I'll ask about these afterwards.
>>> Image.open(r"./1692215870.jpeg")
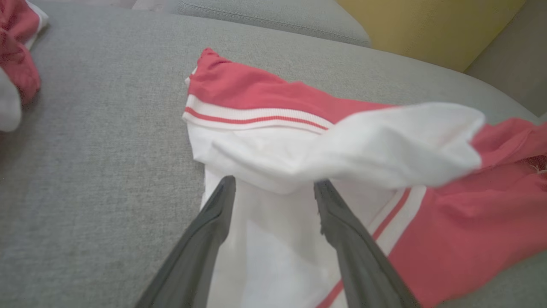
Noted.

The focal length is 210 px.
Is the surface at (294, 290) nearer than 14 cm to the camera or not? Yes
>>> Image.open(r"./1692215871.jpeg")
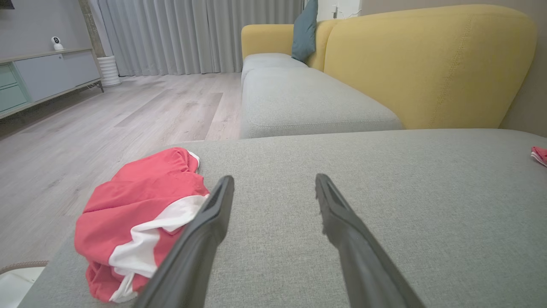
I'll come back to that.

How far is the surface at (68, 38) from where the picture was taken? Approximately 231 cm
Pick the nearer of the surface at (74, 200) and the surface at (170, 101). The surface at (74, 200)
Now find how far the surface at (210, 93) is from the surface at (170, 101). Approximately 45 cm
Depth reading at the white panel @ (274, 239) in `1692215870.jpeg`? Approximately 11 cm
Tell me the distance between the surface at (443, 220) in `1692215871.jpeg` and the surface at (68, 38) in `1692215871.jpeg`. Approximately 369 cm
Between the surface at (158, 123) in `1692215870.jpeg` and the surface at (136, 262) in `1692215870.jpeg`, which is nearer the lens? The surface at (136, 262) in `1692215870.jpeg`
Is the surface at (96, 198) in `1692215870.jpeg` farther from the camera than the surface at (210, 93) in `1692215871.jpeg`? No
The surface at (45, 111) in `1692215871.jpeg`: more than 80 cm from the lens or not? Yes
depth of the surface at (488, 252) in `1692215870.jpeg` Approximately 12 cm
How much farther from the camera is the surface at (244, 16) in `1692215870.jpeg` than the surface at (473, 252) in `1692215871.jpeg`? 22 cm
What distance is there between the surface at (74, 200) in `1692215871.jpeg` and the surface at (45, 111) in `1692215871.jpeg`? Approximately 177 cm
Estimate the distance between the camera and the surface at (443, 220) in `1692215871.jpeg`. Approximately 26 cm
